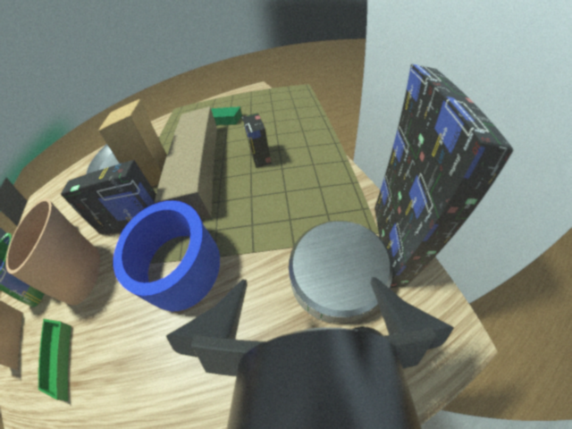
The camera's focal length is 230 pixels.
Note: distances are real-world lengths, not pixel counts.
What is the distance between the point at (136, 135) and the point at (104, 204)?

9.1 cm.

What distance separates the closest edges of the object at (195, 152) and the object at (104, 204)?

0.6 cm.

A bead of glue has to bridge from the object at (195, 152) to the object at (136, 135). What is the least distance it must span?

2.1 cm.

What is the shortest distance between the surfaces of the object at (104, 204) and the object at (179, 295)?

0.8 cm.

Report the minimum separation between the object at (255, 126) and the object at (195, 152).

5.3 cm.

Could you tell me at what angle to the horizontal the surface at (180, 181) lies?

0°.

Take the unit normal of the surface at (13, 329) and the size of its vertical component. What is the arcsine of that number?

0°.

